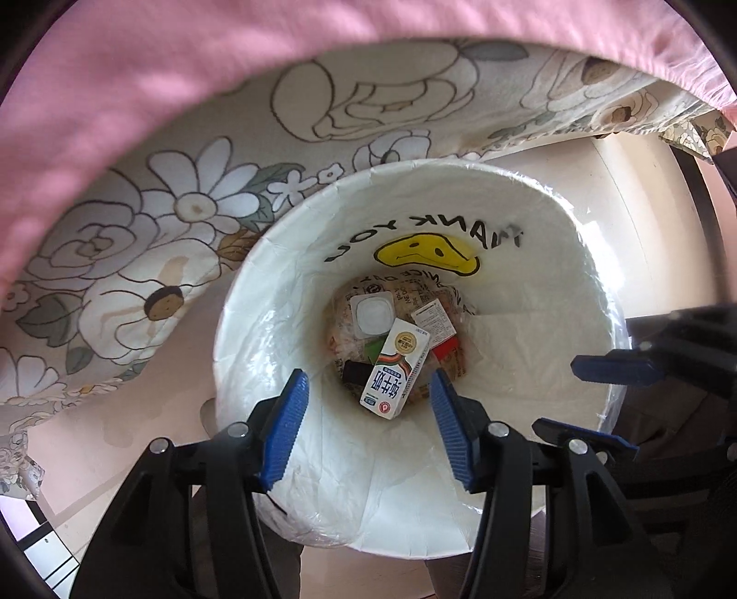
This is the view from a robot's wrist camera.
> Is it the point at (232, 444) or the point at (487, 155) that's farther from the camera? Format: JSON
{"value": "point at (487, 155)"}
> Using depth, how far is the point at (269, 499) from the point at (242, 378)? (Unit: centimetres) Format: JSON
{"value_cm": 6.8}
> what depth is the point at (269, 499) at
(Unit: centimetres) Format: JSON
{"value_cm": 11.3}
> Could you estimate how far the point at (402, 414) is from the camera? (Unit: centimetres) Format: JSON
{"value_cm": 35.7}
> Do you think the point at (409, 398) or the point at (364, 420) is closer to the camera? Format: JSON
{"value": "point at (364, 420)"}
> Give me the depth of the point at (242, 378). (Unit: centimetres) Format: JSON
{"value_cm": 11.1}
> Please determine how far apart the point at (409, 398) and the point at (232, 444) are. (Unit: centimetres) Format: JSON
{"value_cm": 34.3}
